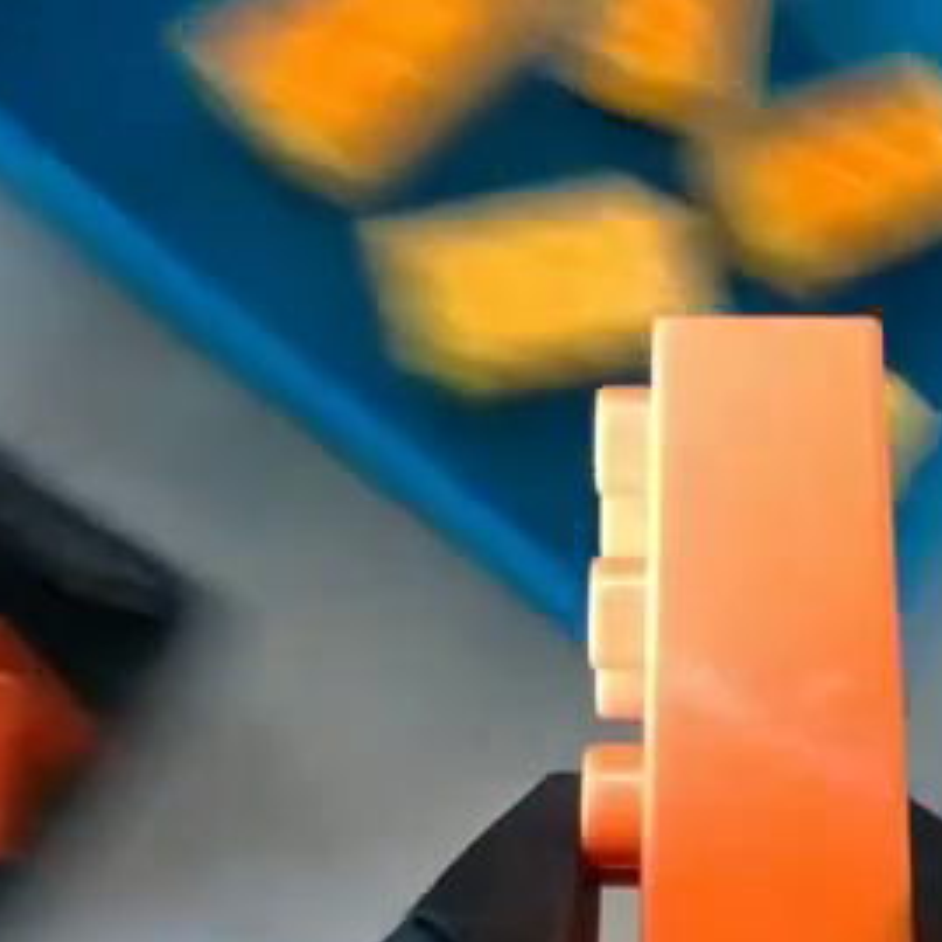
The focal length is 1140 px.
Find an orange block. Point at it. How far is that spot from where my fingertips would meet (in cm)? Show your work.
Where the fingertips would meet: pixel (715, 836), depth ≈ 11.0 cm
Orange block: pixel (754, 628), depth ≈ 8.8 cm
Forward = object depth - fingertip depth = 8.8 - 11.0 = -2.2 cm
Right of the fingertips ≈ 0.1 cm
Down from the fingertips ≈ -2.0 cm
Straight-line distance = √(forward² + right² + down²) = √((-2.2)² + 0.1² + (-2.0)²) = 3.0 cm
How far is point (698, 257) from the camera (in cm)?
27.9
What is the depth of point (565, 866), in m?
0.08
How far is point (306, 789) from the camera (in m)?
0.25
